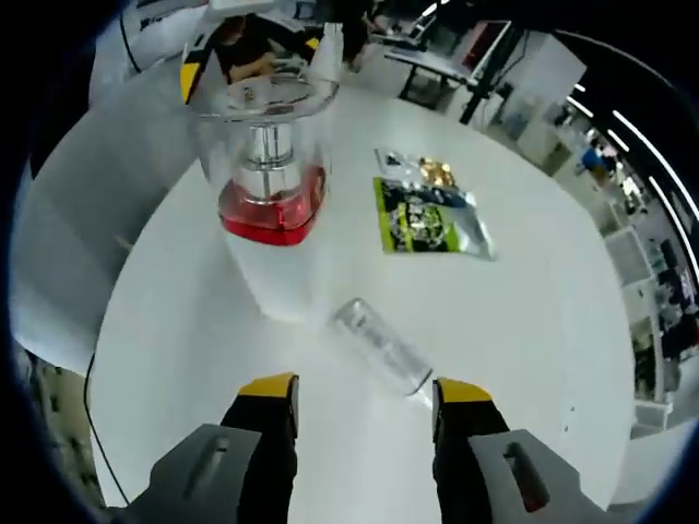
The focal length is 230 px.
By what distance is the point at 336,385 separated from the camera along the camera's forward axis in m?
0.166

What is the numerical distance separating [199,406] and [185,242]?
0.525 ft

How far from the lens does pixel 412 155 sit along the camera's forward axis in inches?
13.29

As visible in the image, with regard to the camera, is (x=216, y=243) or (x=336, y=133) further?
(x=336, y=133)

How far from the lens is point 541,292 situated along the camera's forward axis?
0.270m

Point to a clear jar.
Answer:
(267, 165)

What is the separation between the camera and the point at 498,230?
0.302 metres

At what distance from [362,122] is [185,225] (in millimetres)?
340

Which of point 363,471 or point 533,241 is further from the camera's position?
point 533,241

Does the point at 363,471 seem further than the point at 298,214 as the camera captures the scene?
Yes

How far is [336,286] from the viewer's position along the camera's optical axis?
0.205 meters

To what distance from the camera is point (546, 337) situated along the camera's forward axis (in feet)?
0.771

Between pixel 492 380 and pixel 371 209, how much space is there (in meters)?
0.230

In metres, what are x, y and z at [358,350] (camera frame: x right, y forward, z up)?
(-0.004, 0.181, -0.064)

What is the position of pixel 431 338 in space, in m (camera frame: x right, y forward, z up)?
(0.063, 0.201, -0.061)

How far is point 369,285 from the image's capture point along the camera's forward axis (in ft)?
0.697

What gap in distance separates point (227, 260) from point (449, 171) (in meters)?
0.347

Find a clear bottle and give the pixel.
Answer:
[382, 346]

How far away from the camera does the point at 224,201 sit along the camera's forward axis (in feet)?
0.221
